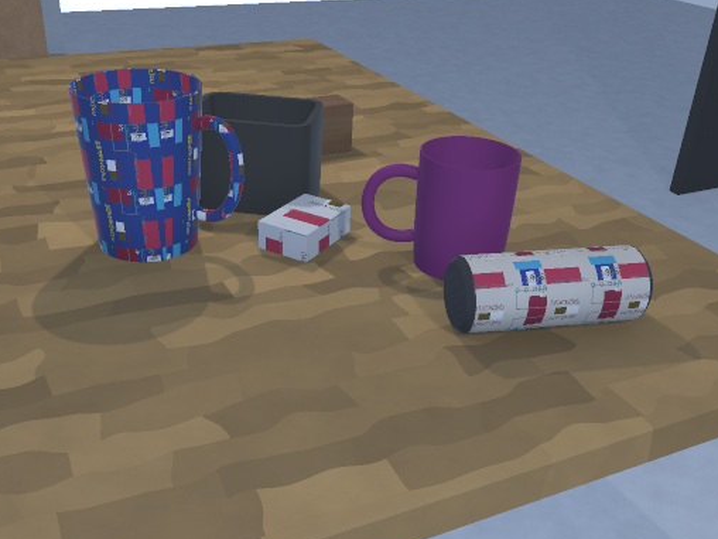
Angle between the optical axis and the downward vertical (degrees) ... 62
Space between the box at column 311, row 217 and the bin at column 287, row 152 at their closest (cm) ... 0.6
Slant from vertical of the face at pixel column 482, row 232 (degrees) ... 2
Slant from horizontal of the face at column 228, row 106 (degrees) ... 90
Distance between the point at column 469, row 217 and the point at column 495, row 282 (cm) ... 7.8
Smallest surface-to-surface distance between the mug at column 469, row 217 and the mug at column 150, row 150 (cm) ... 9.1
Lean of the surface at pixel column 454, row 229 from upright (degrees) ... 2
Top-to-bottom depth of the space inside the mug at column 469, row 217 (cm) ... 9.0
